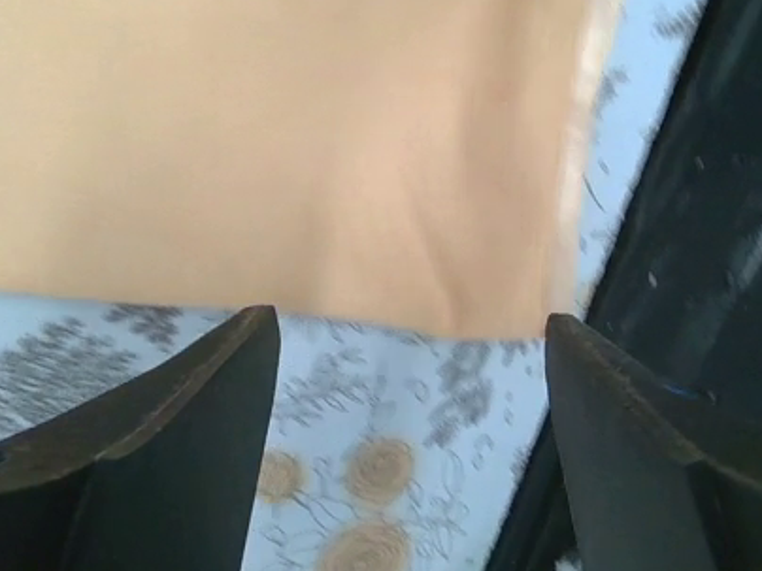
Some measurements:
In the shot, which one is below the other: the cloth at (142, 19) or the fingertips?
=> the fingertips
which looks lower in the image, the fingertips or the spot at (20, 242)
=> the fingertips
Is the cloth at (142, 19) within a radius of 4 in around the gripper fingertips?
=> no
